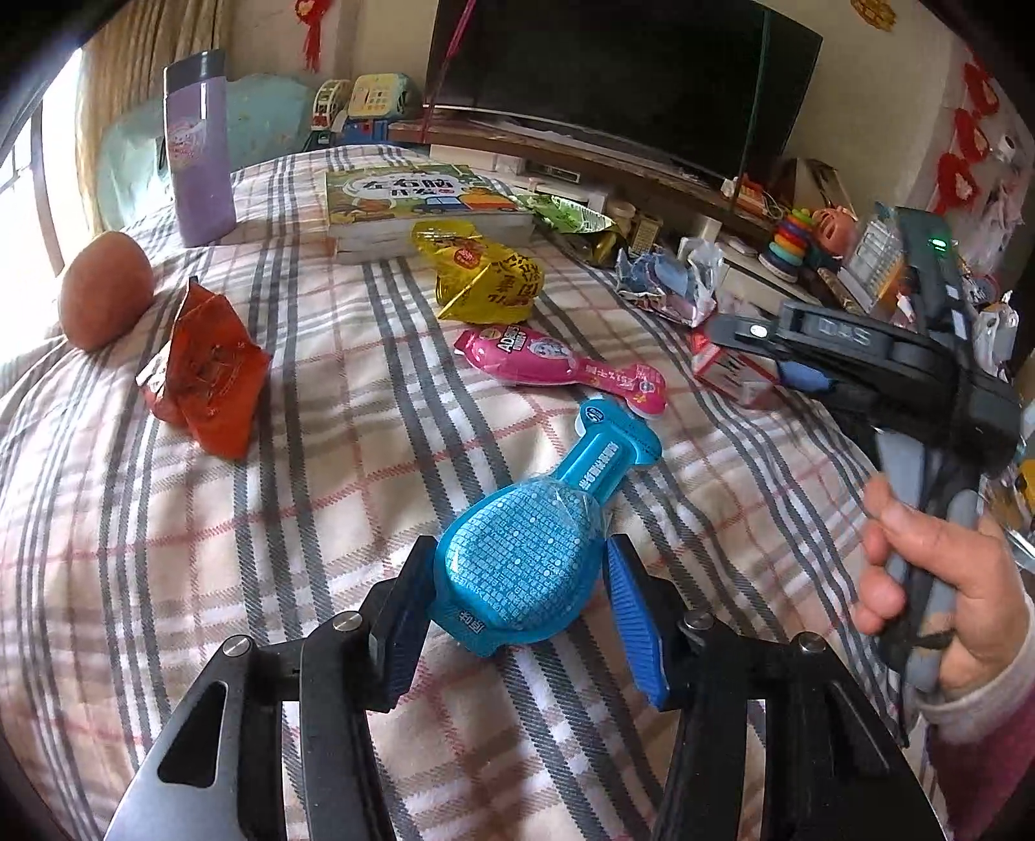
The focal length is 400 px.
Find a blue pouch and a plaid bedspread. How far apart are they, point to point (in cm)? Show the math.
Blue pouch: pixel (515, 565), depth ≈ 10.4 cm
Plaid bedspread: pixel (519, 734), depth ≈ 10.1 cm
Offset in the image plane ≈ 5.7 cm
Depth offset = 10.4 − 10.1 = 0.3 cm
Total distance = √(offset in the image plane² + depth offset²) = √(5.7² + 0.3²) = 5.7 cm
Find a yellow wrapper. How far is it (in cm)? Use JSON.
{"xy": [486, 284], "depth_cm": 19.0}
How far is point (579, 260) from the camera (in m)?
0.298
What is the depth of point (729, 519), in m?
0.167
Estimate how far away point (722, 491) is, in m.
0.177
